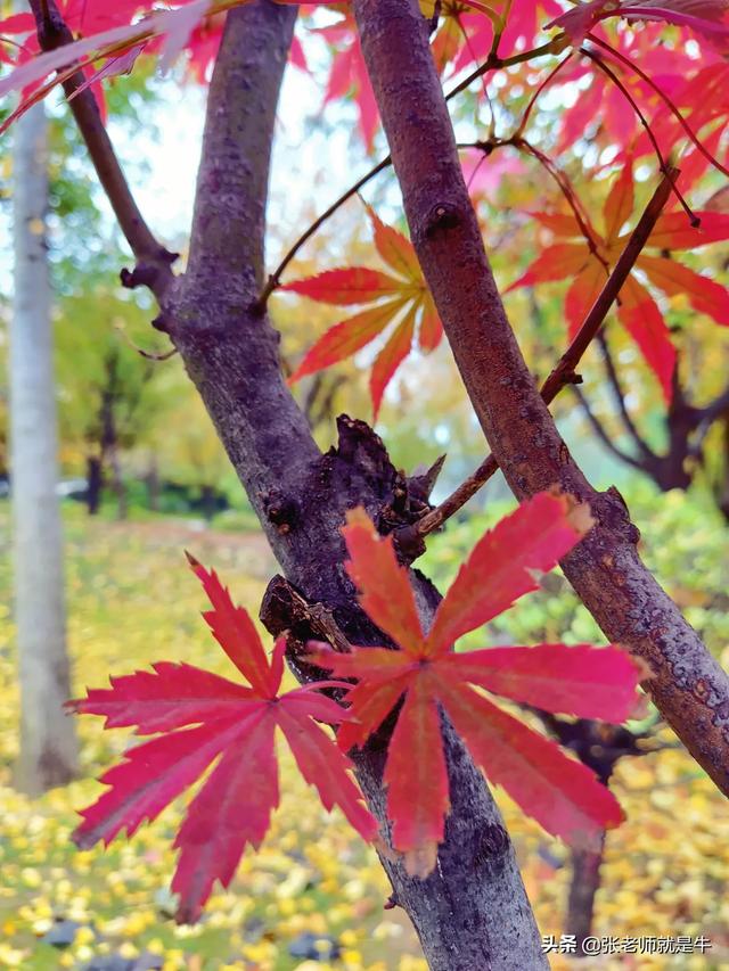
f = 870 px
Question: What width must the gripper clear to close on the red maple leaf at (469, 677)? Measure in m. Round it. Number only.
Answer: 0.07

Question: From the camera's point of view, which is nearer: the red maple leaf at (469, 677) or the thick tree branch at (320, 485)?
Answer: red maple leaf

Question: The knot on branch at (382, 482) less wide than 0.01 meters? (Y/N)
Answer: N

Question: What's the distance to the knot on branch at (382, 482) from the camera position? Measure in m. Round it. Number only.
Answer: 0.24

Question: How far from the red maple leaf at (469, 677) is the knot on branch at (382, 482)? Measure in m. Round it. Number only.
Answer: 0.09

